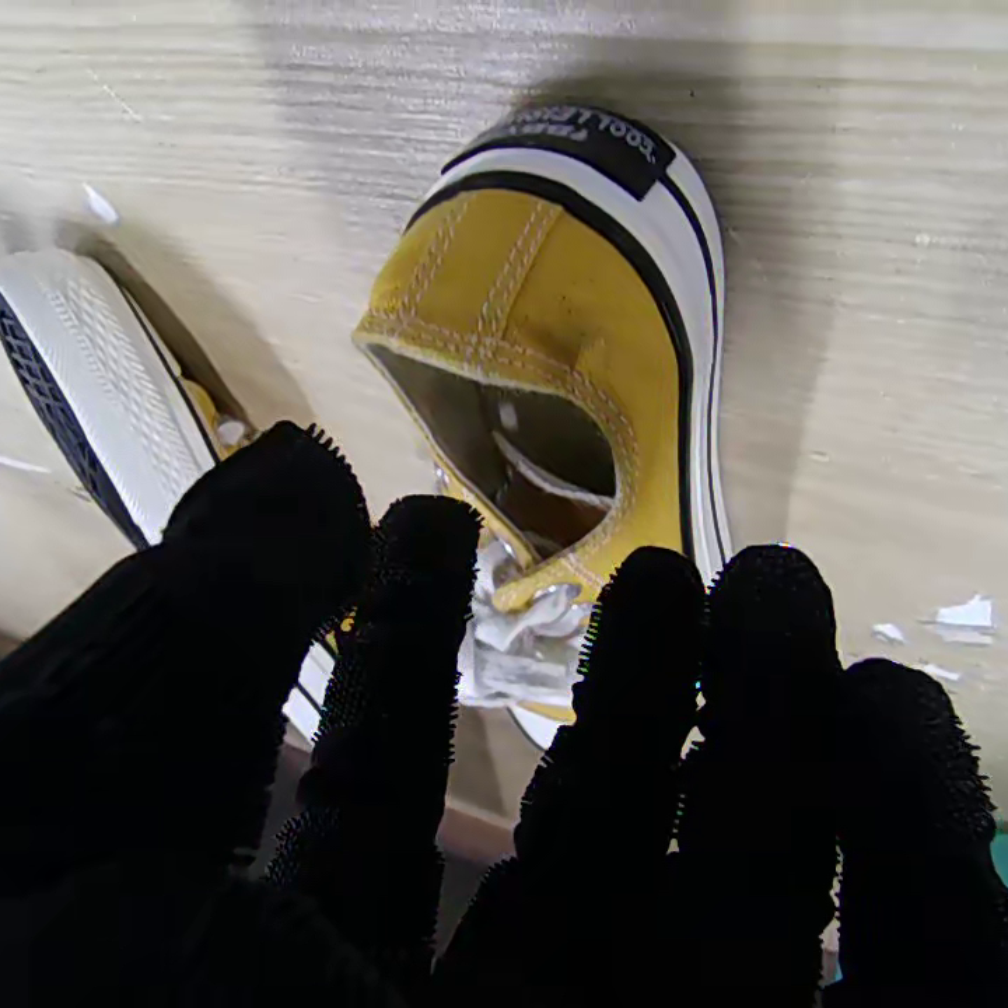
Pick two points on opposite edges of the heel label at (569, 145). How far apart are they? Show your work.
Real size ≈ 3.5 cm
Edge pixels: (483, 133), (671, 161)
Size in pixels = √((671 − 483)² + (161 − 133)²) = 190 px
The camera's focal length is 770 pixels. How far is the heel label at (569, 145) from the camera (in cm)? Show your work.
Depth = focal length × real size / size in pixels = 770 × 3.5 / 190 = 14.2 cm
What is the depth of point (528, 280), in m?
0.126
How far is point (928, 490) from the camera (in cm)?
19.6
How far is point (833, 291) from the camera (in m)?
0.164
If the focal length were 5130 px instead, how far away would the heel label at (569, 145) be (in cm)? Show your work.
Depth = focal length × real size / size in pixels = 5130 × 3.5 / 190 = 94.5 cm
